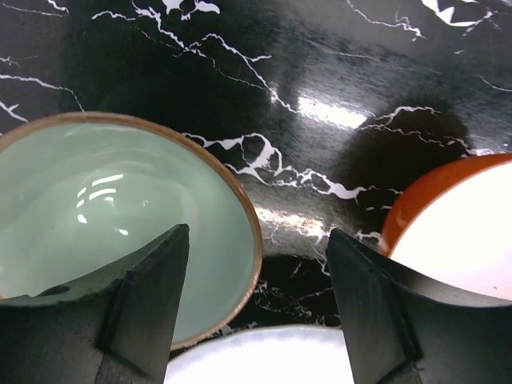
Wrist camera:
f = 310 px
Q1. Do the gripper's fingertips sit more than 13 centimeters away from the pale green bowl at 104,216, measured in a straight line? Return JSON.
A1. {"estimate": false}

Q2. Assess: does a 6 centimeters forward motion of the gripper take the fingertips past the orange-outside bowl at 457,232? Return JSON.
A2. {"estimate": true}

Q3. Find the pale green bowl at 104,216 in the image. Is the orange-outside bowl at 457,232 to the right or left of it? Return JSON.
A3. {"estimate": "right"}

